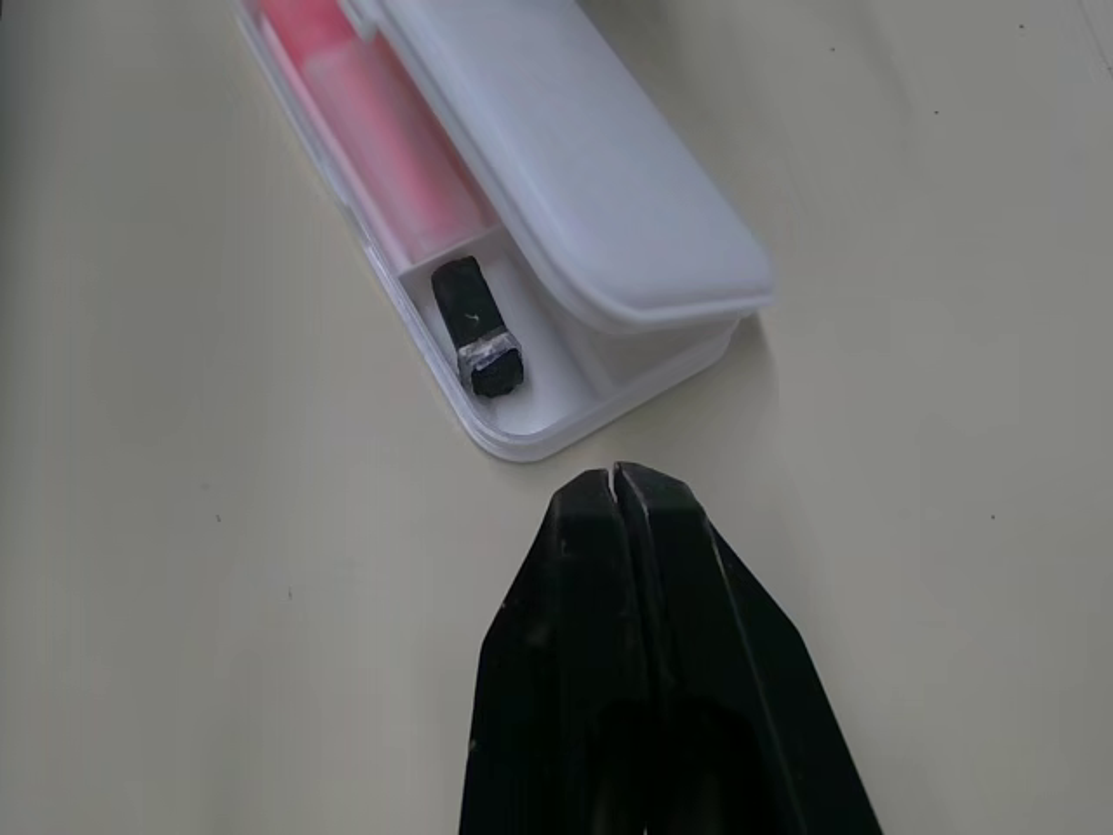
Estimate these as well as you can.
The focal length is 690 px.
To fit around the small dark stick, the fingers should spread 15 mm.
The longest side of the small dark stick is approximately 40 mm.
